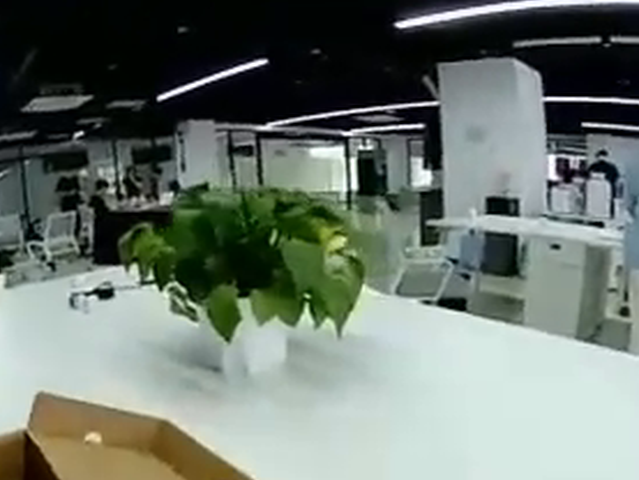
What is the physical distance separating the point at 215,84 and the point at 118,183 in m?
1.845

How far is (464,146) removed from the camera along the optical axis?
222.65 inches

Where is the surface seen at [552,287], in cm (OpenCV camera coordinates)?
(150.7, 23.4, 286.7)

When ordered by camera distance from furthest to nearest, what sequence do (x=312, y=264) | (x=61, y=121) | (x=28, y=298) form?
(x=61, y=121) > (x=28, y=298) > (x=312, y=264)

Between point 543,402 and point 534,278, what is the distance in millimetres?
2587

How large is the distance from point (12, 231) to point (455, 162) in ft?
18.281

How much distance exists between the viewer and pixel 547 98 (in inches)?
236.65

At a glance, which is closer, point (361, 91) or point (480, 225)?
point (480, 225)

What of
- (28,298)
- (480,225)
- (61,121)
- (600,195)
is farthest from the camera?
(61,121)

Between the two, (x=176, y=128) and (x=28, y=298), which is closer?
(x=28, y=298)

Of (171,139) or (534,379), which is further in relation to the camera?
(171,139)

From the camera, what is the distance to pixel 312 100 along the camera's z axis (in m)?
6.222

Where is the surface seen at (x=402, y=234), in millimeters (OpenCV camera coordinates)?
(922, -82, 5363)

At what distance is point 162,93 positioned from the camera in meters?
5.996

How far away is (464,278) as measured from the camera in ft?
14.630

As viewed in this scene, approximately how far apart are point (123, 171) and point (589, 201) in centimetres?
570.5

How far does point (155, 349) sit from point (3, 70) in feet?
16.318

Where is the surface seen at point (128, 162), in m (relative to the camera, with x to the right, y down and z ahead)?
(-2.486, -1.098, 6.092)

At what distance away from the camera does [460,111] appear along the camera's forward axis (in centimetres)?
568.2

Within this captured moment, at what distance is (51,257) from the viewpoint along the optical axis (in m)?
4.969

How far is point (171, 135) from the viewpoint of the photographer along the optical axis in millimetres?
6302

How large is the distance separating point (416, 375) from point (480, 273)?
433.0 centimetres

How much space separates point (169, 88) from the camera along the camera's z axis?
19.601ft
